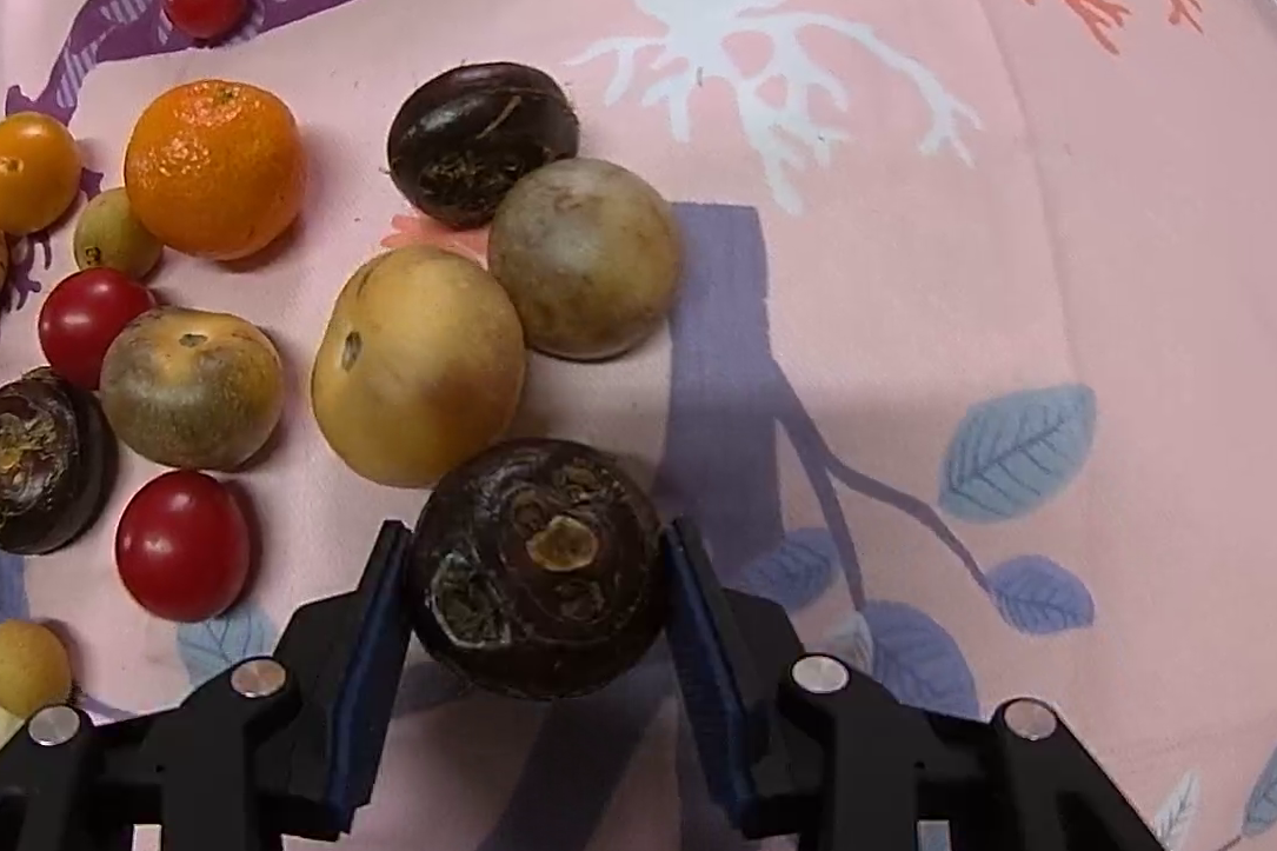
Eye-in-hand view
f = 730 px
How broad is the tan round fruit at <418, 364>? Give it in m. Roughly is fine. around 0.04 m
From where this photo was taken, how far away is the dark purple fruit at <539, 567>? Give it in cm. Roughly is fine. around 10 cm
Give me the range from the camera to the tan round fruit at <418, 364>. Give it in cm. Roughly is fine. around 12 cm
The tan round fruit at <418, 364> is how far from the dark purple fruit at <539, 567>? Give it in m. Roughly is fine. around 0.04 m
